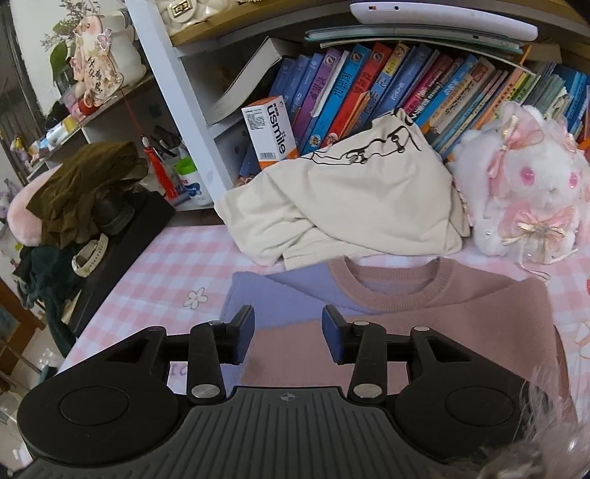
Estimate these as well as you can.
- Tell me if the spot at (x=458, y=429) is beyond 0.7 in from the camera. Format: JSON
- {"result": true}
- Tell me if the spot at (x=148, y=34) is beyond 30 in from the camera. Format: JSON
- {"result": false}
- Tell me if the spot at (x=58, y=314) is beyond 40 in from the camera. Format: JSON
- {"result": false}
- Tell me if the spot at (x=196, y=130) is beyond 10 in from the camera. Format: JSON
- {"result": true}
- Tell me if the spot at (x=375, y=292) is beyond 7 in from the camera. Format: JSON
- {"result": true}
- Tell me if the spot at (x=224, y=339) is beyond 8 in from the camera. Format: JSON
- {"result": false}
